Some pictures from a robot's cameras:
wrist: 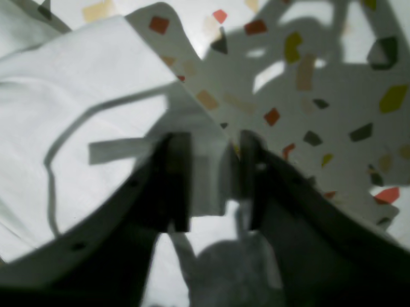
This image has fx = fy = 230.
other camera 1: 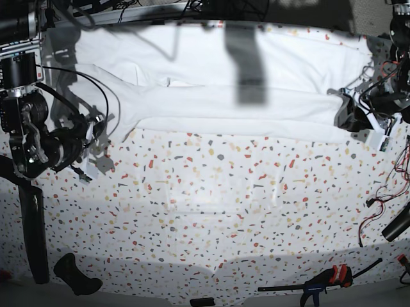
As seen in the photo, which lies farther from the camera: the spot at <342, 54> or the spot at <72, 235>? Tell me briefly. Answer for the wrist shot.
Probably the spot at <342, 54>.

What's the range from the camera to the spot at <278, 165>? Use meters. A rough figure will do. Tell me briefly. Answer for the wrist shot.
Around 0.09 m.

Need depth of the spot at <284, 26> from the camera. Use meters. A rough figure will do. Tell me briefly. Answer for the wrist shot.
Somewhere near 0.11 m.

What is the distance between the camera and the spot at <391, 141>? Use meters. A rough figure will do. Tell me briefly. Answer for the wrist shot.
Roughly 0.13 m.

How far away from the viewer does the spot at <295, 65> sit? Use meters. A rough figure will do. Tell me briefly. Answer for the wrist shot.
About 0.12 m.

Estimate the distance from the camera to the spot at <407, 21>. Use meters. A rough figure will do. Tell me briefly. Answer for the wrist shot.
0.10 m from the camera.

